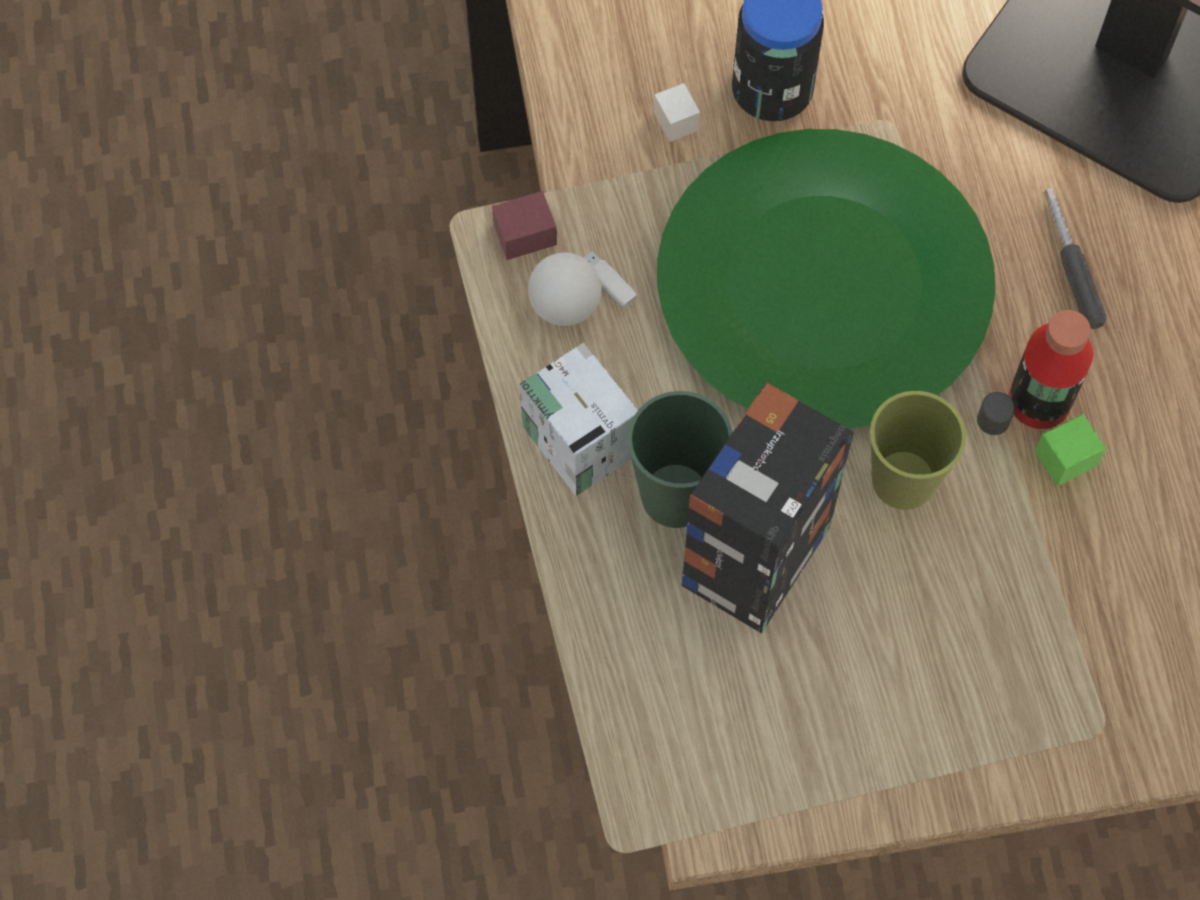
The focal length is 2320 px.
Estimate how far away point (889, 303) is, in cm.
181.6
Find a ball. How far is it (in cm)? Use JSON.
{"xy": [564, 289], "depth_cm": 176.5}
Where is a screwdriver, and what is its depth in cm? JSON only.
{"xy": [1076, 268], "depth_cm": 181.5}
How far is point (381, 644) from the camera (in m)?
2.568
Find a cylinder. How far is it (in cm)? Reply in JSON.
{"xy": [995, 413], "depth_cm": 175.3}
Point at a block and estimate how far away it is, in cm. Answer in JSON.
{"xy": [676, 112], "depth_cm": 185.8}
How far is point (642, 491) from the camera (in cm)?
170.1
